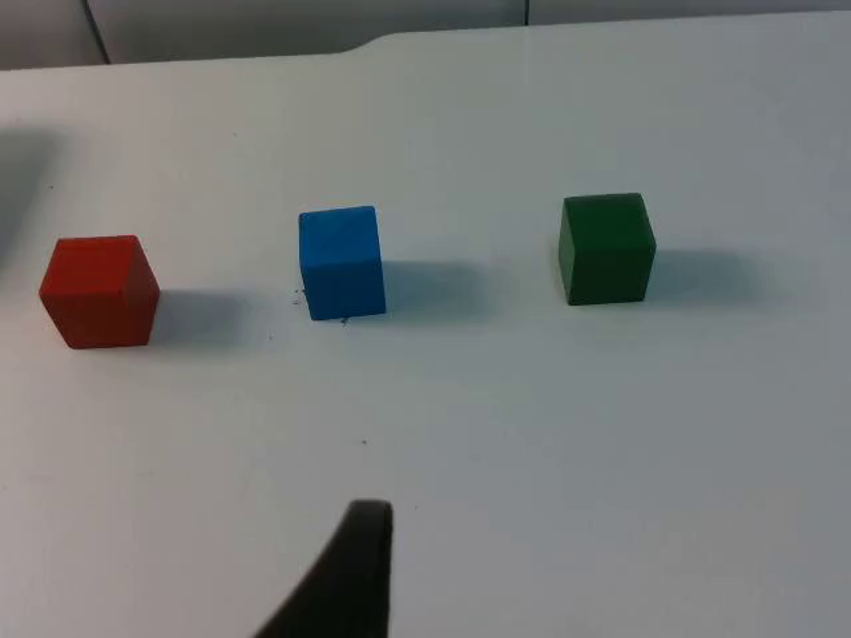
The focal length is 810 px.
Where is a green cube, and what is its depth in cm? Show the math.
Pixel: (608, 247)
Opposite edges: (602, 194), (609, 302)
Size in the image = sqrt((609 - 602)^2 + (302 - 194)^2) = 108 px
Actual size: about 6.8 cm
Depth = focal length * actual size / size in the image = 810 * 6.8 / 108 = 51.0 cm
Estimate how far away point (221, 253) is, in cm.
56.8
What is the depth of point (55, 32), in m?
0.77
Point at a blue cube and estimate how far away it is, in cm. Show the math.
Pixel: (342, 261)
Opposite edges: (335, 209), (346, 318)
Size in the image = sqrt((346 - 335)^2 + (318 - 209)^2) = 110 px
Actual size: about 6.9 cm
Depth = focal length * actual size / size in the image = 810 * 6.9 / 110 = 50.8 cm
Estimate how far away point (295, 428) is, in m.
0.47
